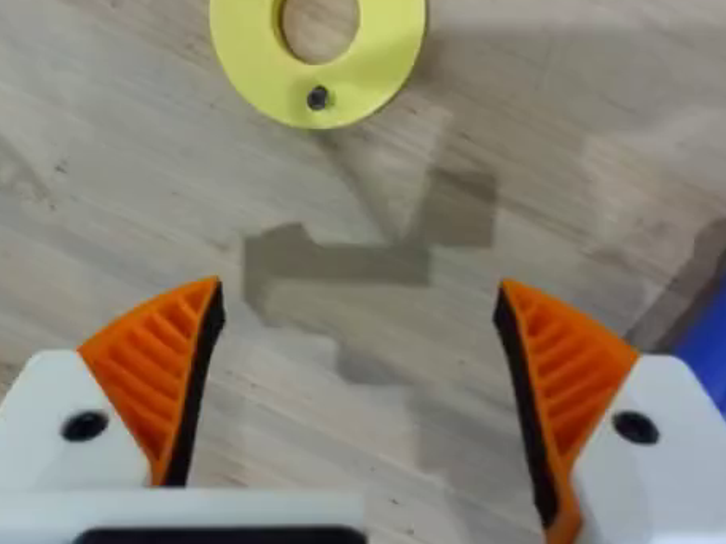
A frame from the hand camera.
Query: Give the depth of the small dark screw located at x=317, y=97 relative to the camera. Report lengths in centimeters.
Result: ~24.3 centimeters
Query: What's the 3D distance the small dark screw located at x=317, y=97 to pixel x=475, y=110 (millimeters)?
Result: ~69 millimeters
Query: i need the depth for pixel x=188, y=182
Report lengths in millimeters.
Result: ~276 millimeters
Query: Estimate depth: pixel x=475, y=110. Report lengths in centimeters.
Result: ~25.5 centimeters
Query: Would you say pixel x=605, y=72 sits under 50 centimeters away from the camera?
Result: yes
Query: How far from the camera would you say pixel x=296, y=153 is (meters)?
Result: ~0.268 meters
